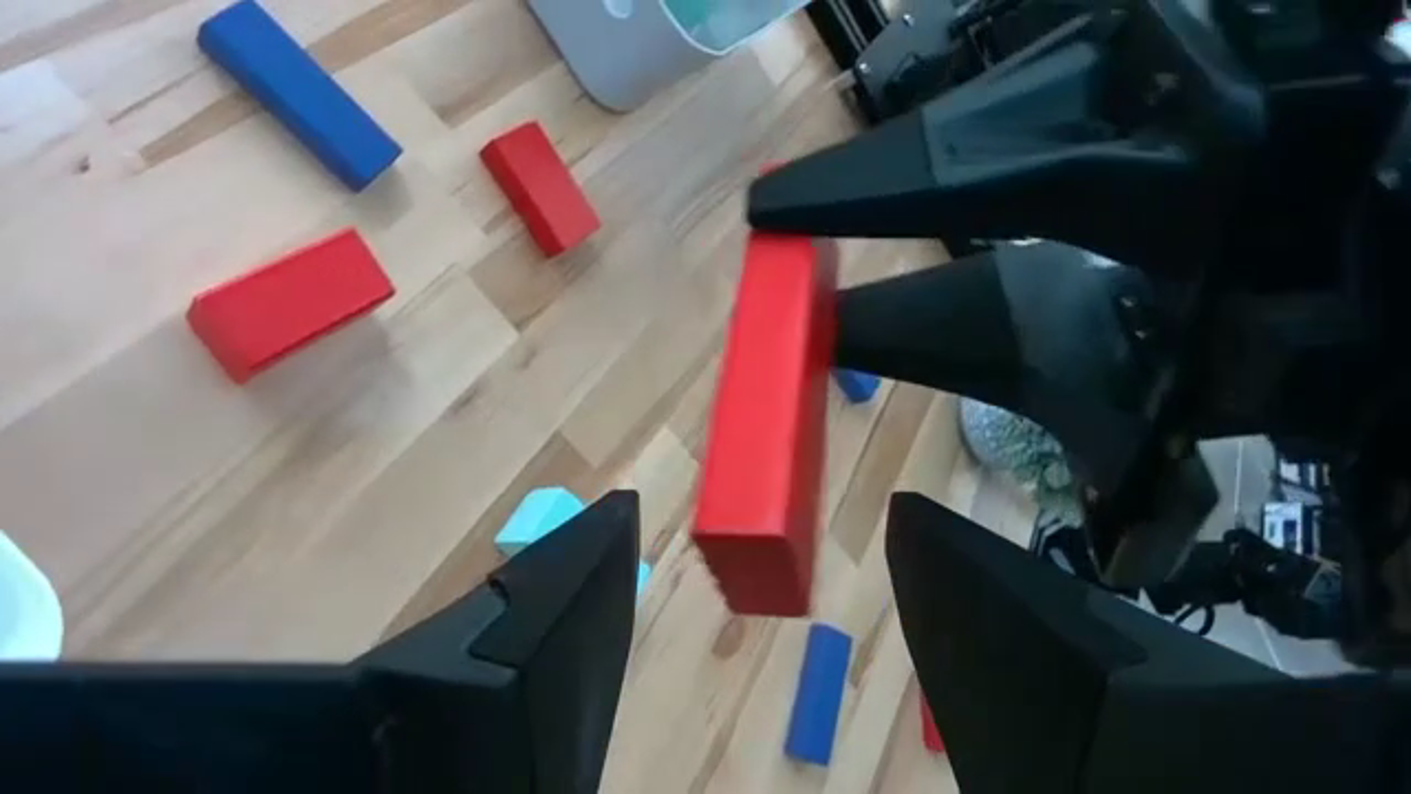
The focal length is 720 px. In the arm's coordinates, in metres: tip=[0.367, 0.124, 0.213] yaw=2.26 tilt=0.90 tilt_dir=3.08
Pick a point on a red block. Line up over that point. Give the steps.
Red block: at (768, 420)
Where the gripper would land: (776, 528)
Error right in the image ≈ 0.002 m
Error up in the image ≈ 0.018 m
Image right, in the arm's axes = (cos(yaw), sin(yaw)) = (cos(2.26), sin(2.26)) = (-0.636, 0.772)
Image up, in the arm's axes = (-sin(yaw), cos(yaw)) = (-0.772, -0.636)
Move = error right × image right + error up × image up = 0.002 × (-0.636, 0.772) + 0.018 × (-0.772, -0.636) = (-0.015, -0.010) m
Target = tip + move = (0.367, 0.124) + (-0.015, -0.010) = (0.352, 0.114) m
Length of the move = √((-0.015)² + (-0.010)²) = 0.018 m
Already lined up (within 0.02 m)? 0.018 < 0.02, so yes
